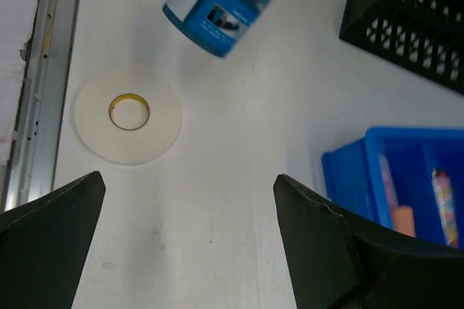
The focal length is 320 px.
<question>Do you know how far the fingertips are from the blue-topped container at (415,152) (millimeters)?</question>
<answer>311 mm.</answer>
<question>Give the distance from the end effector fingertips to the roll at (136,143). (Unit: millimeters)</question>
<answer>192 mm.</answer>
